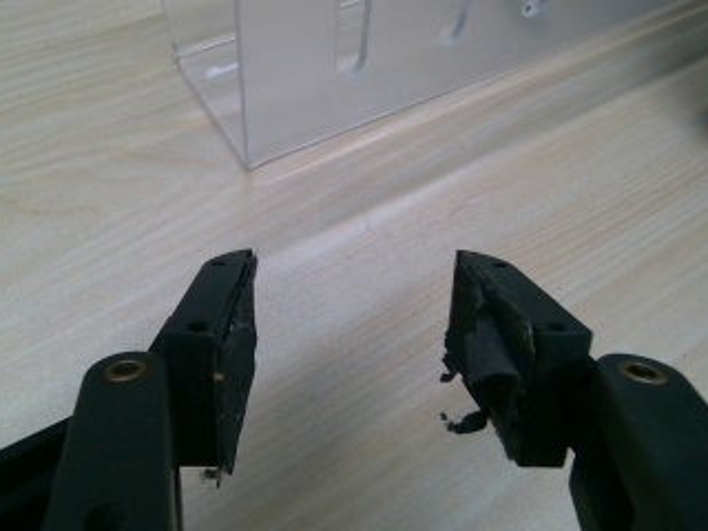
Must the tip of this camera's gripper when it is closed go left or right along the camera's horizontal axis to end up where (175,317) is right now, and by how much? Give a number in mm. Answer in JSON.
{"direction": "left", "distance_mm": 29}

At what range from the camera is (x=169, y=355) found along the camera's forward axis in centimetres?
7.1

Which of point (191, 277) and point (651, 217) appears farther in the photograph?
point (651, 217)

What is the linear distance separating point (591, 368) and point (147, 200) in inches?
5.30

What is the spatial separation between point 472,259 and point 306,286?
2.38 inches

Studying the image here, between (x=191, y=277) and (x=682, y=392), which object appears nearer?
(x=682, y=392)

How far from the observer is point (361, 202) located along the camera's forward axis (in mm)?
164

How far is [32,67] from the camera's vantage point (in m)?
0.17

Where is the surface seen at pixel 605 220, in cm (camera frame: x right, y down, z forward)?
(8.8, -1.6, 17.6)

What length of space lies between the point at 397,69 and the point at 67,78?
0.12m

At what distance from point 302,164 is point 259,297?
0.174 ft

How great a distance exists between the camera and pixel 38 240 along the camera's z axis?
14.0 centimetres

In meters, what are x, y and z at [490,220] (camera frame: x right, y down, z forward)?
(0.046, -0.016, 0.169)

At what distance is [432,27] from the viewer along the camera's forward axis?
0.511 feet

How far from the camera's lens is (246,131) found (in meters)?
0.15

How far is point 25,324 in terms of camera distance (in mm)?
127

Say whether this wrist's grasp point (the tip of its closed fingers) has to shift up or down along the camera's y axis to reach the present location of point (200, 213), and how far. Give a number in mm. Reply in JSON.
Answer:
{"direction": "up", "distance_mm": 25}

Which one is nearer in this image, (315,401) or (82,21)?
(315,401)

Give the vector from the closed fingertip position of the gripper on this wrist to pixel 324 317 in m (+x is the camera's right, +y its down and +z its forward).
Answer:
(-0.009, 0.008, 0.028)

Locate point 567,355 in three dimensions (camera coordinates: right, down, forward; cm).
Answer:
(3.2, 1.4, 7.5)

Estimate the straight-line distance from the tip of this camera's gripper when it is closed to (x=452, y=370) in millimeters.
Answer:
37

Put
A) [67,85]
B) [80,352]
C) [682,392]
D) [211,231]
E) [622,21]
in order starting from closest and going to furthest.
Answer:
[682,392] → [80,352] → [211,231] → [67,85] → [622,21]

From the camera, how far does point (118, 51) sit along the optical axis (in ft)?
0.60

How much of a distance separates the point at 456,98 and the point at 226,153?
95mm

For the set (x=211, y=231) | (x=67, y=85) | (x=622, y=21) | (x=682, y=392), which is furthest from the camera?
(x=622, y=21)

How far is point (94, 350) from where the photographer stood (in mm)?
127
